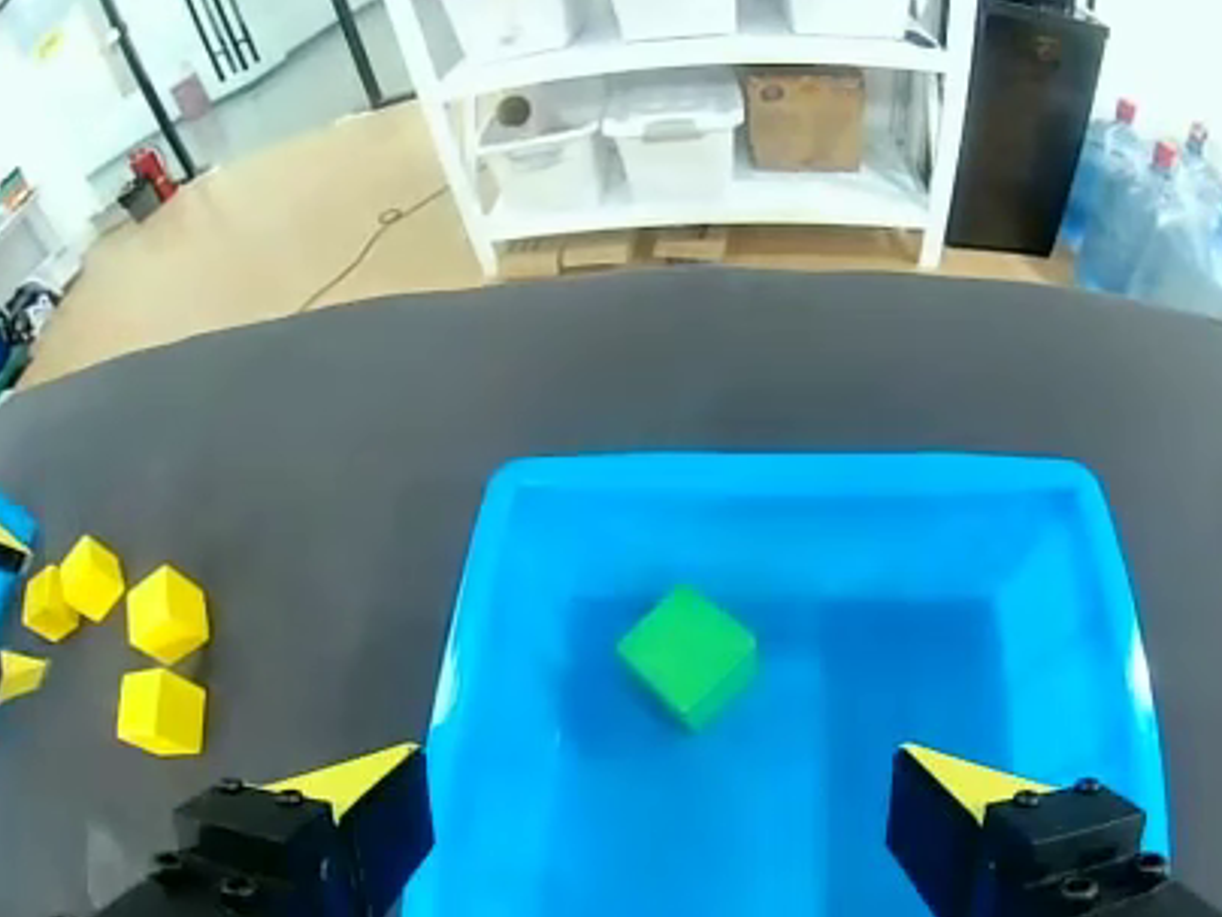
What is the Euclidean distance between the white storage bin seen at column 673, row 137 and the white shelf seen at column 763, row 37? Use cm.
Measured in 3D, the distance from the white storage bin seen at column 673, row 137 to the white shelf seen at column 763, row 37 is 29.7 centimetres.
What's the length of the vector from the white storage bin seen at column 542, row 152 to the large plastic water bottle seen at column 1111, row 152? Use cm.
The 3D distance between the white storage bin seen at column 542, row 152 and the large plastic water bottle seen at column 1111, row 152 comes to 127.8 centimetres.
